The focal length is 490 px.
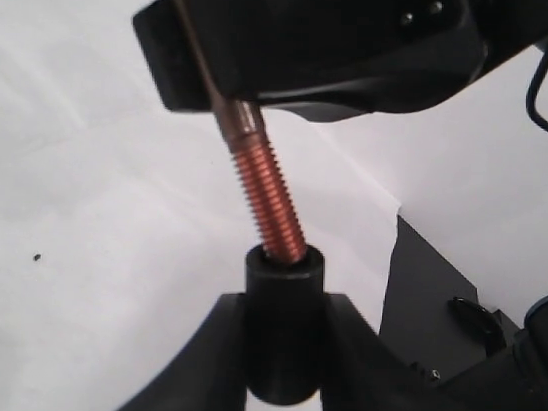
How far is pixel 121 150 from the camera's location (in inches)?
14.77

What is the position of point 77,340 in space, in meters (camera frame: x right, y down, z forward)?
(-0.100, 0.069, 0.255)

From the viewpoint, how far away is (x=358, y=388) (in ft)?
0.254

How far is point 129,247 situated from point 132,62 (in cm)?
22.8

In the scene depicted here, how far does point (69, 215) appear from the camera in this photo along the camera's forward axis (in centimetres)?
30.4

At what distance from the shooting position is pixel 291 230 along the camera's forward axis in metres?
0.101

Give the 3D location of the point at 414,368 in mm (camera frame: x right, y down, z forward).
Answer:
(125, 145, 445)

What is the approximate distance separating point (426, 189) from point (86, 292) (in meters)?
0.518

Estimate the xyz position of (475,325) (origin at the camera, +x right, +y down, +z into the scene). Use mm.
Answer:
(246, 147, 610)

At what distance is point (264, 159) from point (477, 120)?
0.594 metres

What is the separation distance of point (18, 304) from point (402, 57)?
0.739 feet

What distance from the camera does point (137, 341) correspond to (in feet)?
0.909

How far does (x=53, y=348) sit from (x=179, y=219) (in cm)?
14.1

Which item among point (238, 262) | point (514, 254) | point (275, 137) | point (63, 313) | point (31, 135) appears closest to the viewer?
point (63, 313)

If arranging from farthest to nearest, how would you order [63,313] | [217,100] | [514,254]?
[514,254]
[63,313]
[217,100]

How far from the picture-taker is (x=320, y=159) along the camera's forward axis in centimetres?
62.9

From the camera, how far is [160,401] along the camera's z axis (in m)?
0.073

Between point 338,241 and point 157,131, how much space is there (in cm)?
21.6

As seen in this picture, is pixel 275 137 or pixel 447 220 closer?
pixel 275 137

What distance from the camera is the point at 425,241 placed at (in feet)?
2.298

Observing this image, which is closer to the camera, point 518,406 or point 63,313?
point 63,313

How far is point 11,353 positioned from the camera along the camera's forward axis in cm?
23.1
